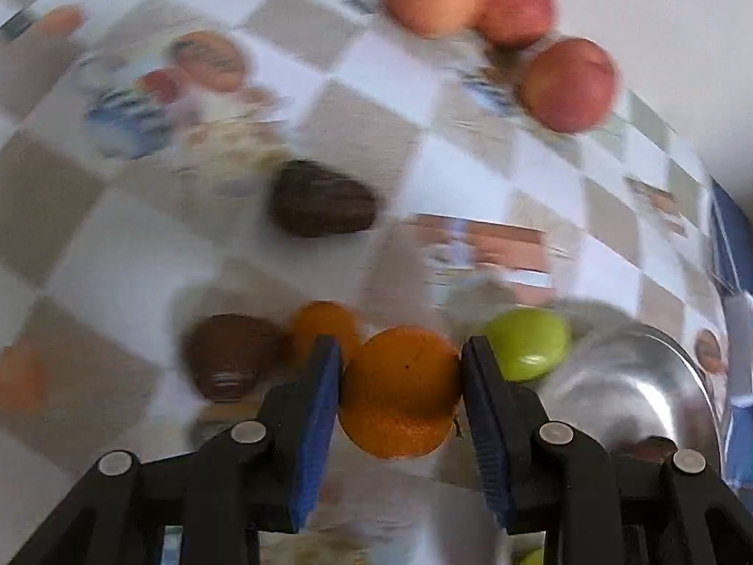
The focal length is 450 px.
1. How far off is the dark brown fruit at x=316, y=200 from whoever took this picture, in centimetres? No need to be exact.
19 centimetres.
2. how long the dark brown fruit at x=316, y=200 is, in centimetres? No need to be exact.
5 centimetres.
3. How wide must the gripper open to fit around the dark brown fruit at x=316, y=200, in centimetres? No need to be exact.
3 centimetres.
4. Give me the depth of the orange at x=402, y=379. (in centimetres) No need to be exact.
11 centimetres.
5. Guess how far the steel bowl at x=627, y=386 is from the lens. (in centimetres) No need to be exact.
27 centimetres.
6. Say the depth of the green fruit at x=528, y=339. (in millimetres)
207 millimetres.
